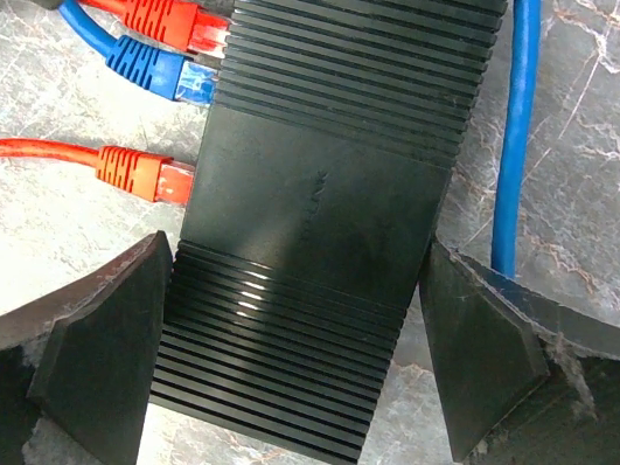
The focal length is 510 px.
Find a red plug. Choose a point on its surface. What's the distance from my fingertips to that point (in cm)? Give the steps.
Where the fingertips would meet: at (294, 243), depth ≈ 15.0 cm
Red plug: at (173, 21), depth ≈ 14.0 cm
Forward = object depth - fingertip depth = 14.0 - 15.0 = -1.0 cm
Right of the fingertips ≈ -3.4 cm
Down from the fingertips ≈ -6.3 cm
Total distance = √(forward² + right² + down²) = √((-1.0)² + (-3.4)² + (-6.3)²) = 7.2 cm
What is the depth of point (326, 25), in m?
0.127
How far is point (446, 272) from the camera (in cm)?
12.0
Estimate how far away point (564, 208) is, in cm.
15.3
